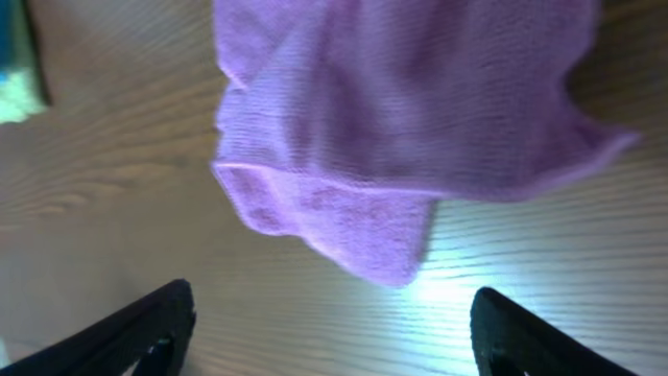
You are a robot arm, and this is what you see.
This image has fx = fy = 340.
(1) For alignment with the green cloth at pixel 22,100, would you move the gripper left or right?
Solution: Confirmed: left.
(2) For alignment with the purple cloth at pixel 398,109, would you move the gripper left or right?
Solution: Confirmed: right.
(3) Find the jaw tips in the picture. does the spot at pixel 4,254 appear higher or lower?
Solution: The spot at pixel 4,254 is higher in the picture.
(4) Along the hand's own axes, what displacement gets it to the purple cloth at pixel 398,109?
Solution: Move 26 mm right, 44 mm up and 61 mm forward.
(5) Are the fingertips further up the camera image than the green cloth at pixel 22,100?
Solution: No.
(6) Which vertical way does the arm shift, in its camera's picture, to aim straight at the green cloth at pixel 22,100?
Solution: The gripper should go up.
